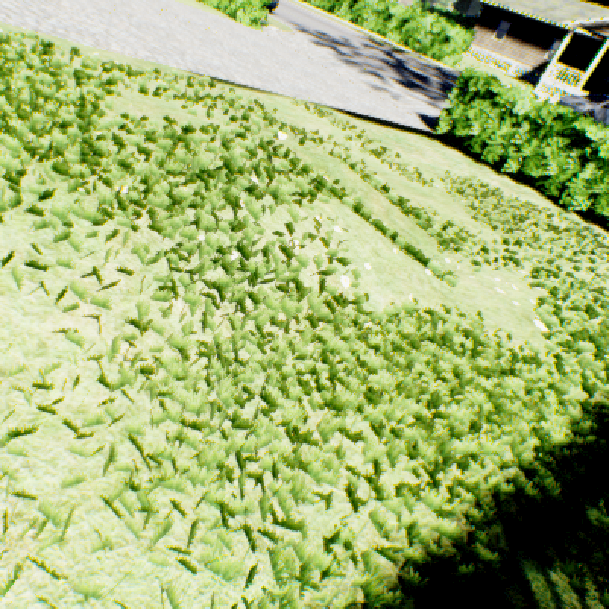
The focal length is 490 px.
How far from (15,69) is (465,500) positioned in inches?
174

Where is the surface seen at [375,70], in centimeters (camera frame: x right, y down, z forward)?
(287, -969, 1970)

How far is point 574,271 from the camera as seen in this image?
789 centimetres

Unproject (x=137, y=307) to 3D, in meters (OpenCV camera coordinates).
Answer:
(-0.87, 0.01, 2.43)

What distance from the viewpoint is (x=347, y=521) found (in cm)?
219

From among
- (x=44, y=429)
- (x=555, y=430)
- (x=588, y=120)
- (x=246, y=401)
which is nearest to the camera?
(x=44, y=429)

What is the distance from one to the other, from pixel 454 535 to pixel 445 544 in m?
0.06

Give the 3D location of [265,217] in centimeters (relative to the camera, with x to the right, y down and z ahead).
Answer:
(-30, -64, 347)

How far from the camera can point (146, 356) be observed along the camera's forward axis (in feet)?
7.69

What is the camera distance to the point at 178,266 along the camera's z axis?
2731mm

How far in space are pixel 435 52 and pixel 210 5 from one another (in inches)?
686

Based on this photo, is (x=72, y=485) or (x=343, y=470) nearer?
(x=72, y=485)

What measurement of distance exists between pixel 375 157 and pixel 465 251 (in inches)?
122

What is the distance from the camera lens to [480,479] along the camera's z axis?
2.69 m

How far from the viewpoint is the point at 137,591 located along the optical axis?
5.36 ft

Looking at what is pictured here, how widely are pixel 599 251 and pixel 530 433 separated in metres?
7.85

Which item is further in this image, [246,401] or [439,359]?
[439,359]

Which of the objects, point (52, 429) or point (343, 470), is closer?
point (52, 429)

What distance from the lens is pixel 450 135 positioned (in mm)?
13203

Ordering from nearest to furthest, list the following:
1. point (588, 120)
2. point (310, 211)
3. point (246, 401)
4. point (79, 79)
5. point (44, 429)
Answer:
point (44, 429)
point (246, 401)
point (310, 211)
point (79, 79)
point (588, 120)

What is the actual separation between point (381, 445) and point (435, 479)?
32 cm

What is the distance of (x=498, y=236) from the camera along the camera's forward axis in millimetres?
7372

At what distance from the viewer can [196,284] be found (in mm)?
2761
